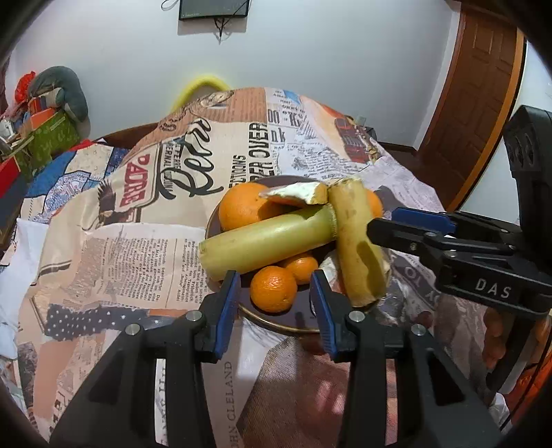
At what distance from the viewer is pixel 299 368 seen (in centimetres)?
13.3

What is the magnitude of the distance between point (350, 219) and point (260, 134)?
33.8 cm

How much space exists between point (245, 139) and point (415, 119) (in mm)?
2140

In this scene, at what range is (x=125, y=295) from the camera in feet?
0.471

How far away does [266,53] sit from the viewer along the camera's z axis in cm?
102.6

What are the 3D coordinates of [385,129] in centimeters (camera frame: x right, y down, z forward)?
(104.6, -89.0, 170.8)

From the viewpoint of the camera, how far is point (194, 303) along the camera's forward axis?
0.520 ft

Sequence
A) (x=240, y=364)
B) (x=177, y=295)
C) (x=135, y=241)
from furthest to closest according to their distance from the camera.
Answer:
1. (x=135, y=241)
2. (x=177, y=295)
3. (x=240, y=364)

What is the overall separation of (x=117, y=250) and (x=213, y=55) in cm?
132.2

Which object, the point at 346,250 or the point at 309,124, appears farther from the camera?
the point at 309,124

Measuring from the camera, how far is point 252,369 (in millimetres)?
131

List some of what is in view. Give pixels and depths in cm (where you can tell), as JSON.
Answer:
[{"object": "newspaper-print cloth", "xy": [138, 241], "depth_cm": 18.0}, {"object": "small orange", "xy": [273, 288], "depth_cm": 14.8}, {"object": "wooden door", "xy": [476, 103]}, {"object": "dark round plate", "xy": [276, 322], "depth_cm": 15.0}]

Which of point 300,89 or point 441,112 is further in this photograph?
point 441,112

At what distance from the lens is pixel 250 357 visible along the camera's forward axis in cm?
13.8

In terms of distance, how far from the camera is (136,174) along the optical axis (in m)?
0.265

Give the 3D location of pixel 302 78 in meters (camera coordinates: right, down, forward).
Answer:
(0.178, -0.993, 1.213)

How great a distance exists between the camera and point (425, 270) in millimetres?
207

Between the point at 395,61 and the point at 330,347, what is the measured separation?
1990 mm
